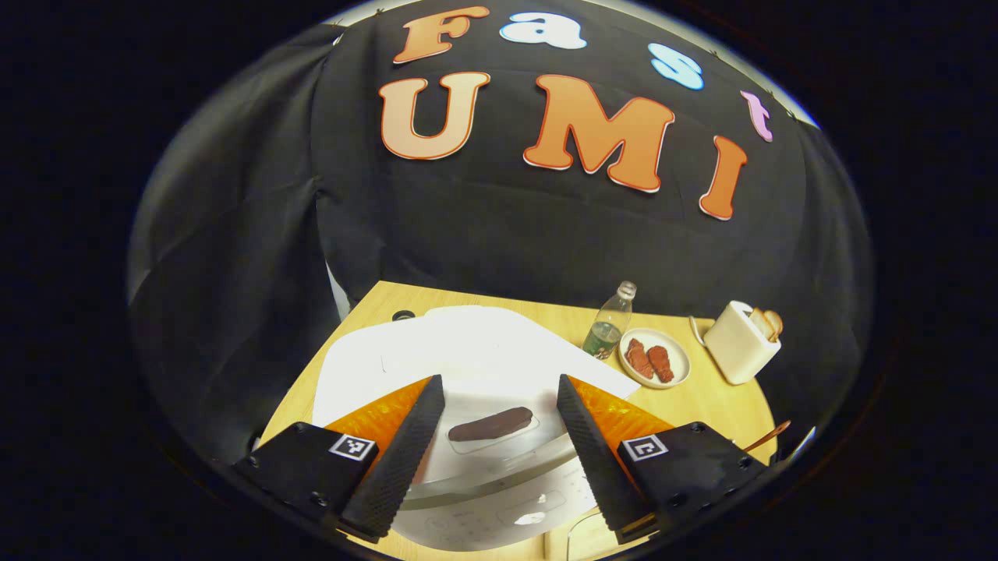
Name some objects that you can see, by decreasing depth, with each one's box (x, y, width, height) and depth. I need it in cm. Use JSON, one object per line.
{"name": "orange letter", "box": [379, 72, 111, 88], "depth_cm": 52.5}
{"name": "white plate", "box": [618, 328, 72, 61], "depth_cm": 44.9}
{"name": "orange letter", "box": [523, 75, 151, 117], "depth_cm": 41.2}
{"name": "clear plastic bottle", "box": [582, 281, 54, 79], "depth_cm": 37.5}

